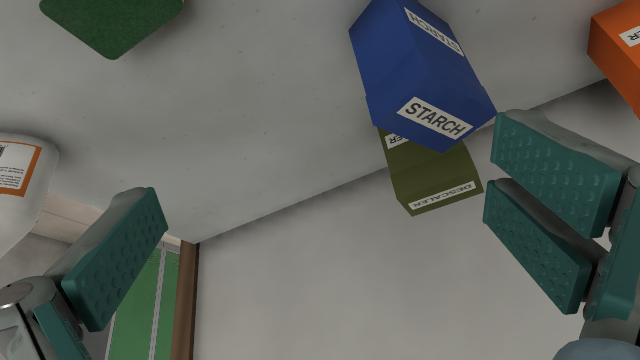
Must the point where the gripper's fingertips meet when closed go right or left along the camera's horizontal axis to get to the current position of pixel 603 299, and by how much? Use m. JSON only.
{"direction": "right", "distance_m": 0.038}

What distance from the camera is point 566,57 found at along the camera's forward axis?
435 millimetres

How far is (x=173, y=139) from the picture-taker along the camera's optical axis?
18.42 inches

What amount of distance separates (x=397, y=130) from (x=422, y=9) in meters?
0.132

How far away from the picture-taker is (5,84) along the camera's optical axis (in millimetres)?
366

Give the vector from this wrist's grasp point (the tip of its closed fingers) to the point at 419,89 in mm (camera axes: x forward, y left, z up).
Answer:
(136, -73, 71)

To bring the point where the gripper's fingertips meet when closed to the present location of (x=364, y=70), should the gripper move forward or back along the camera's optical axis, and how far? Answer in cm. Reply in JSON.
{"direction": "forward", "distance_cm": 19.3}

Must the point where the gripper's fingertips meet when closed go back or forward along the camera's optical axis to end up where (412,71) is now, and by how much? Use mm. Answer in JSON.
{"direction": "forward", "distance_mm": 139}

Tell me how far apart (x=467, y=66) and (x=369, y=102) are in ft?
0.341

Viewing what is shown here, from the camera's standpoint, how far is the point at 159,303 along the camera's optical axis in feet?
7.789

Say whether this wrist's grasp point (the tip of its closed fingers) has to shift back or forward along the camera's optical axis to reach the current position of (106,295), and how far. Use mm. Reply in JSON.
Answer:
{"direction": "back", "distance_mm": 35}

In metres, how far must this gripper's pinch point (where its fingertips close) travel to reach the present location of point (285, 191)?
0.488

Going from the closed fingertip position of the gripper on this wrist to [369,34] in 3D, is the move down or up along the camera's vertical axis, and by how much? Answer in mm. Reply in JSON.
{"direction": "up", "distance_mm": 139}

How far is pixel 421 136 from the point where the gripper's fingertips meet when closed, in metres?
0.210

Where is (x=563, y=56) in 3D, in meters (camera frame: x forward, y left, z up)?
(0.433, -0.298, 0.151)

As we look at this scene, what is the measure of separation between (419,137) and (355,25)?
133 mm

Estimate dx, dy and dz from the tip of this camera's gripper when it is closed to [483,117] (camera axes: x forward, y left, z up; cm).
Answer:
(17.4, -13.9, 5.7)

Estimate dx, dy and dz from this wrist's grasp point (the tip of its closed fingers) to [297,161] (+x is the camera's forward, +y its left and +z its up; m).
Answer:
(0.414, 0.036, 0.032)

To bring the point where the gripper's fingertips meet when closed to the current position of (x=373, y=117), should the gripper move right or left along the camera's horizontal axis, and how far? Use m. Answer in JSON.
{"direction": "right", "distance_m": 0.043}

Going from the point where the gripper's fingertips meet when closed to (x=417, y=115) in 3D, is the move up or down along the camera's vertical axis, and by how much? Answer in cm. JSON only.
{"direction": "up", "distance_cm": 5.6}
